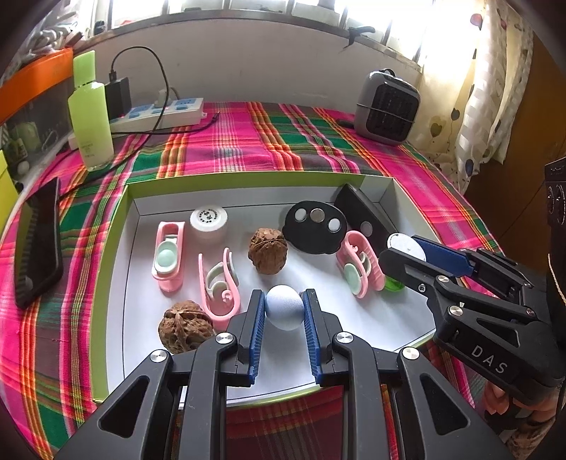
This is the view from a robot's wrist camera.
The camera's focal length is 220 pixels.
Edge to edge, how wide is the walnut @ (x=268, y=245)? around 0.9 inches
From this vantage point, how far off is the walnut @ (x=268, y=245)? around 4.9 inches
